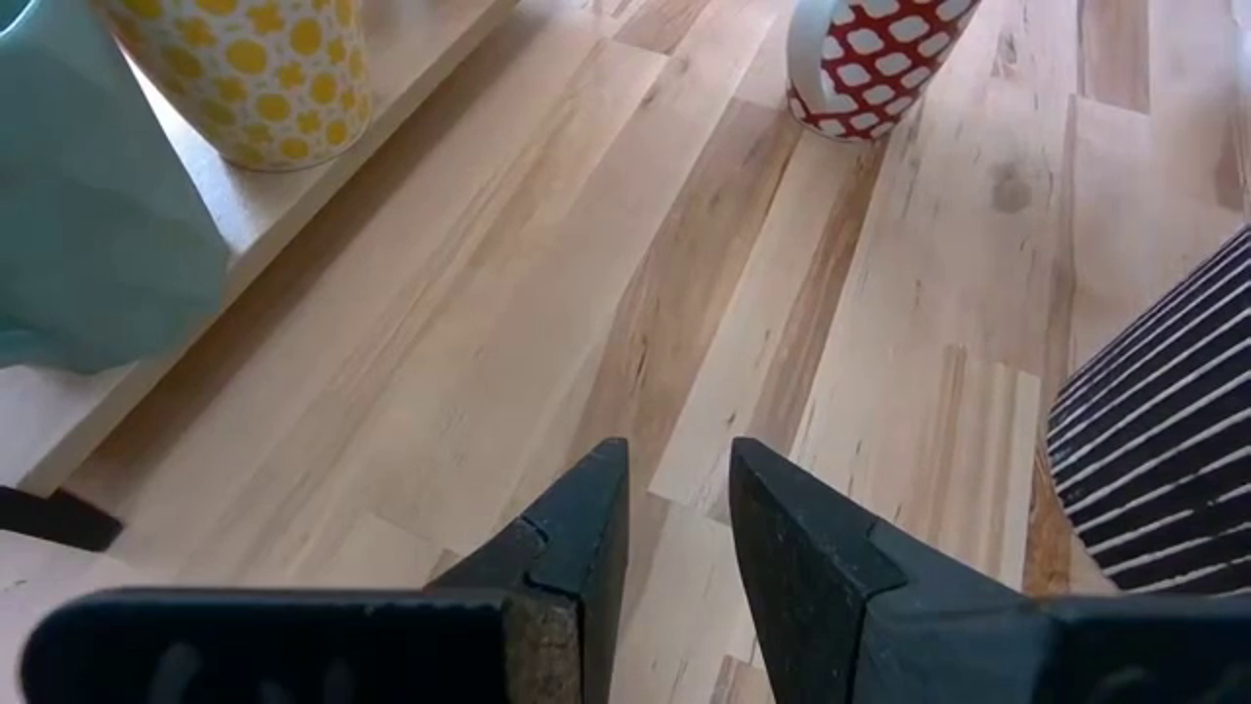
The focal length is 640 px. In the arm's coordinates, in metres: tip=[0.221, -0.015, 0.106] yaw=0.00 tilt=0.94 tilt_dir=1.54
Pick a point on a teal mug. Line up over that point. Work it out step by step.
Teal mug: at (114, 253)
Going straight down, the gripper lands at: (644, 618)
Gap right in the picture ≈ -0.151 m
Gap up in the picture ≈ 0.074 m
Picture right, in the arm's axes = (cos(yaw), sin(yaw)) = (cos(0.00), sin(0.00)) = (1.000, 0.000)
Picture up, in the arm's axes = (-sin(yaw), cos(yaw)) = (0.000, 1.000)
Move = gap right * picture right + gap up * picture up = -0.151 * (1.000, 0.000) + 0.074 * (0.000, 1.000) = (-0.151, 0.074) m
Target = tip + move = (0.221, -0.015) + (-0.151, 0.074) = (0.070, 0.059) m
Length of the move = sqrt((-0.151)^2 + 0.074^2) = 0.168 m
Lined up before moving (within 0.02 m)? 0.168 >= 0.02, so no
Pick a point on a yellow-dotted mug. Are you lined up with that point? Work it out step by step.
Yellow-dotted mug: at (255, 61)
Going straight down, the gripper lands at: (644, 618)
Gap right in the picture ≈ -0.130 m
Gap up in the picture ≈ 0.144 m
Picture right, in the arm's axes = (cos(yaw), sin(yaw)) = (cos(0.00), sin(0.00)) = (1.000, 0.000)
Picture up, in the arm's axes = (-sin(yaw), cos(yaw)) = (0.000, 1.000)
Move = gap right * picture right + gap up * picture up = -0.130 * (1.000, 0.000) + 0.144 * (0.000, 1.000) = (-0.130, 0.144) m
Target = tip + move = (0.221, -0.015) + (-0.130, 0.144) = (0.091, 0.129) m
Length of the move = sqrt((-0.130)^2 + 0.144^2) = 0.194 m
Lined up (within 0.02 m)? 0.194 >= 0.02, so no
